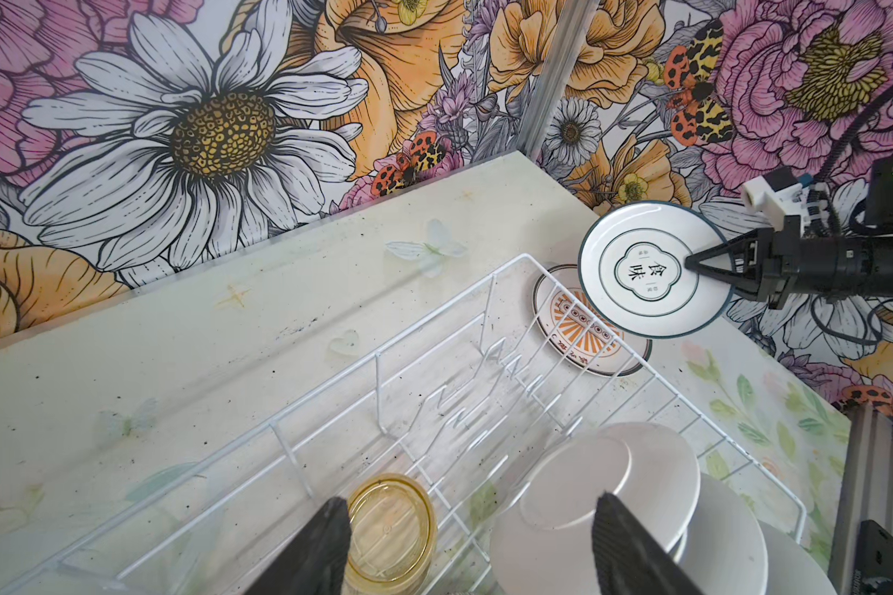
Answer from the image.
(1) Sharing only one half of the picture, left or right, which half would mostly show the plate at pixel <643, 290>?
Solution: right
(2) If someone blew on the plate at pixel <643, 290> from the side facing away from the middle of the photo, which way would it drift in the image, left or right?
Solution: left
